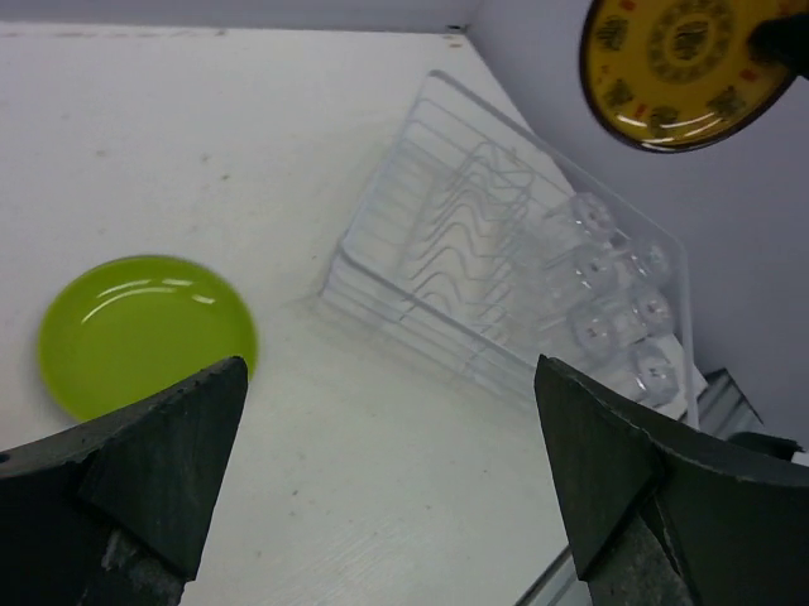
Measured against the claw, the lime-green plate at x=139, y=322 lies left.
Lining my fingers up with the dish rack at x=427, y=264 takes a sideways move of 0.028 metres right.
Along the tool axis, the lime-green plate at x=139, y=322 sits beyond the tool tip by 0.166 metres.
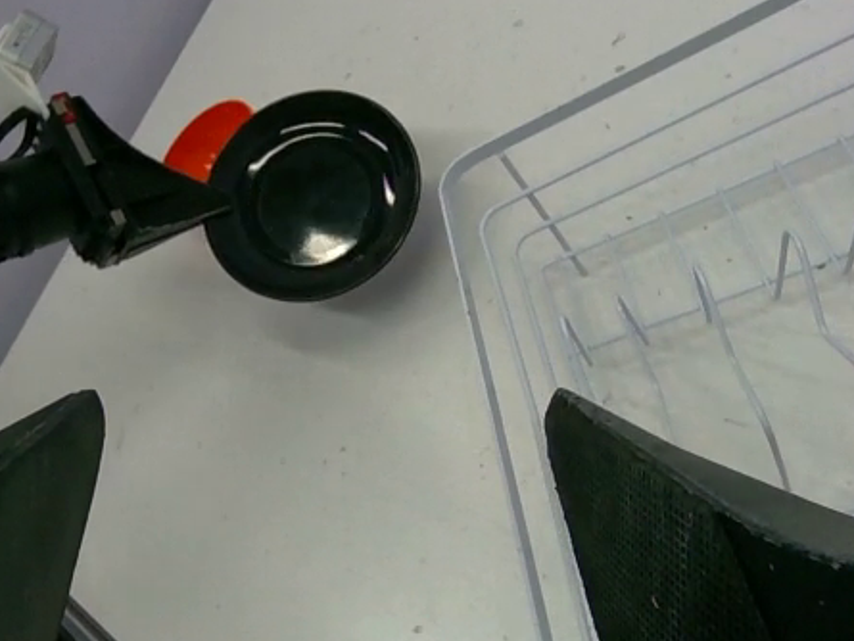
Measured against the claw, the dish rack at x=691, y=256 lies right.
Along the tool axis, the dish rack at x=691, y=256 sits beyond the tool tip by 0.196 metres.
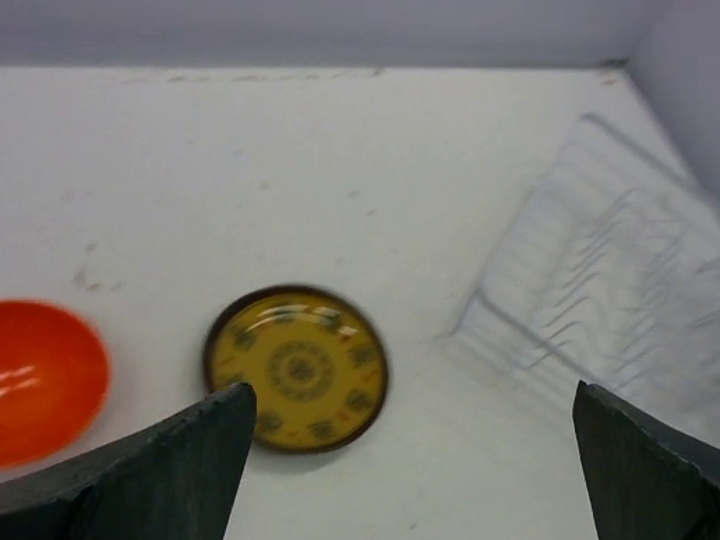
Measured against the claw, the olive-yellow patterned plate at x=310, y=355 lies left.
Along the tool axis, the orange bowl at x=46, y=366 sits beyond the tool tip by 0.149 metres.
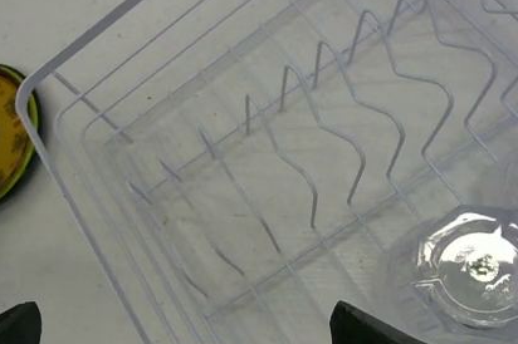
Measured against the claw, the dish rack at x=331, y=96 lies right.
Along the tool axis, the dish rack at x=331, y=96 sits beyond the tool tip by 0.250 metres.
